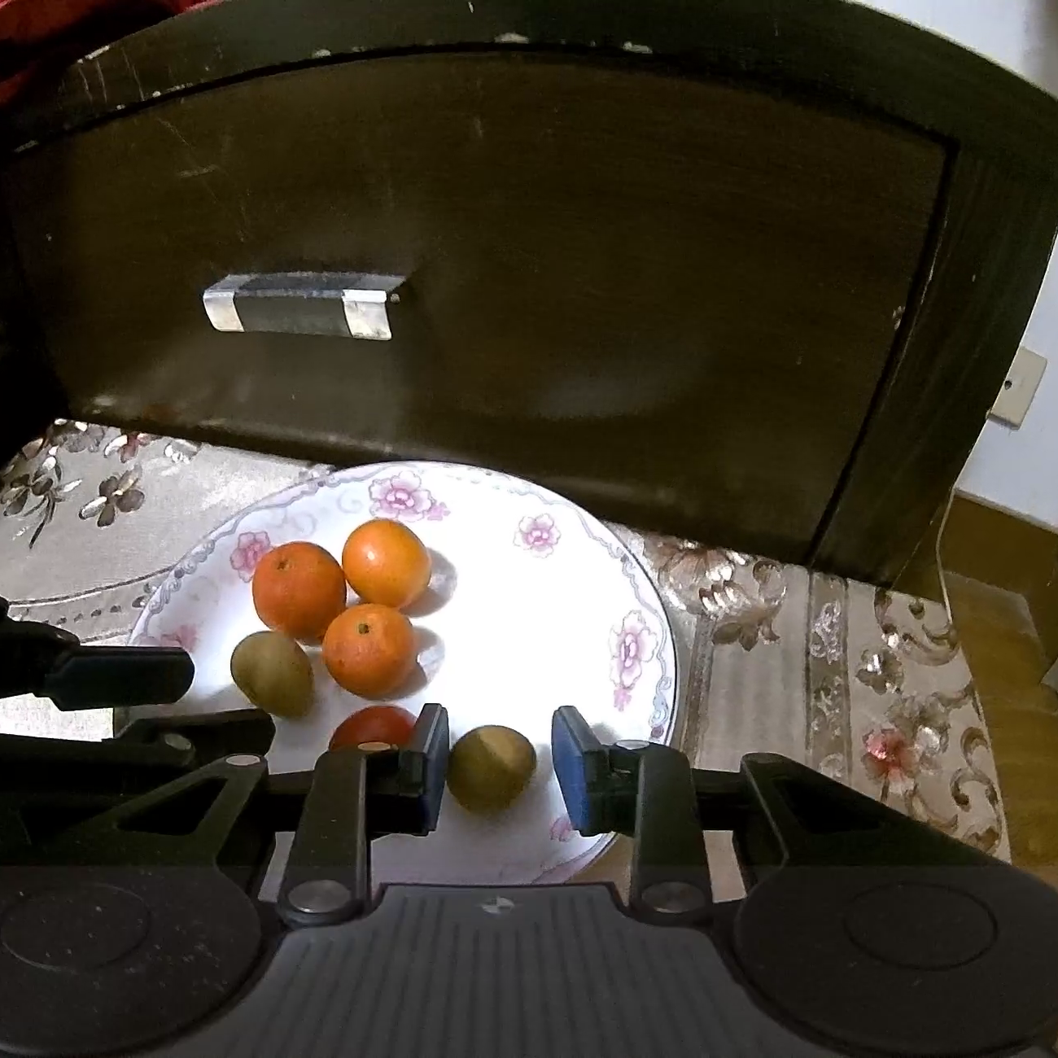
> Would you say the brown-green round fruit @ [490, 766] or the plate is farther from the camera?
The plate.
> How wide is the brown-green round fruit @ [490, 766] where the fingers would close on it (centimeters)?
1.9 cm.
